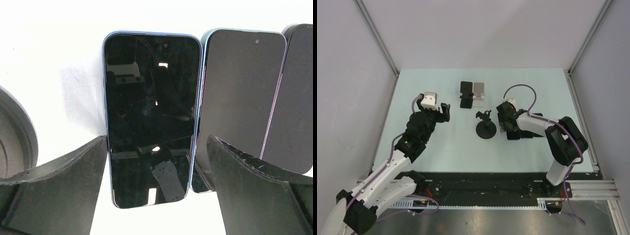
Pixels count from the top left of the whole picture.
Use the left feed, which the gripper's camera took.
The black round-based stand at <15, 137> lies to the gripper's left.
